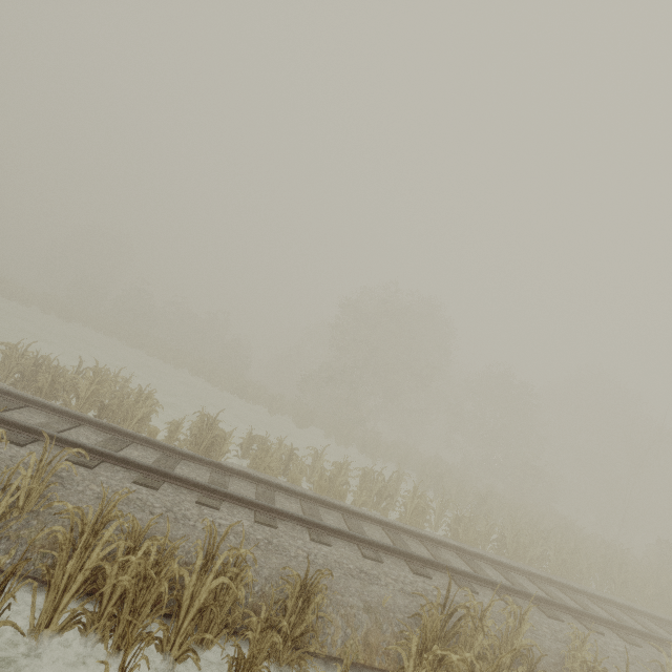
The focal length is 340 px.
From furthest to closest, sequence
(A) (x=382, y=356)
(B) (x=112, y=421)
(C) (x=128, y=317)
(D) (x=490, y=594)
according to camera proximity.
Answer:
1. (C) (x=128, y=317)
2. (A) (x=382, y=356)
3. (B) (x=112, y=421)
4. (D) (x=490, y=594)

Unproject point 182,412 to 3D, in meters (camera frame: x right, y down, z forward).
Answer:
(-8.15, 4.04, 17.81)

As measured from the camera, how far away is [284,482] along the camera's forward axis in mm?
10297

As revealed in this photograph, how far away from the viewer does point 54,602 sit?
382cm

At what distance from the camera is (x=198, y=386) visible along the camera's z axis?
28.0 meters

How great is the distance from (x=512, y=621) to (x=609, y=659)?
4.09m

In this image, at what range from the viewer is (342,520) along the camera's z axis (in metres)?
8.76

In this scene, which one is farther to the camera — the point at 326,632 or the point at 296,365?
the point at 296,365

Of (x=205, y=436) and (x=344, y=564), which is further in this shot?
(x=205, y=436)

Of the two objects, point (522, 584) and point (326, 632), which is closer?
point (326, 632)

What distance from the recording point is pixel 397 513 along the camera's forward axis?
591 inches

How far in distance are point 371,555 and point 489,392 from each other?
2798cm

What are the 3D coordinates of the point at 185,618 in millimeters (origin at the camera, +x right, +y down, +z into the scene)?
(-1895, 3560, 4227)

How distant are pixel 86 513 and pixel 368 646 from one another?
4.90m

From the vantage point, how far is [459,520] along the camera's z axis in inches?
513

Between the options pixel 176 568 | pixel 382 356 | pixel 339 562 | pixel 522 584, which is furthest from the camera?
pixel 382 356

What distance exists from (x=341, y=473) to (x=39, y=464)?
9210 millimetres

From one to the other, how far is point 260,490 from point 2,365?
10.1 m

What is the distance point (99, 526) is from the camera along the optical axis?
13.3 ft

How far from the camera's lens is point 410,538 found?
9.48m

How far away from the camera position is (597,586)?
14.5m

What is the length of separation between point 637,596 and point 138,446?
19.4 m

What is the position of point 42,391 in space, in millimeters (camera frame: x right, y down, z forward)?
(-8666, 1628, 9922)
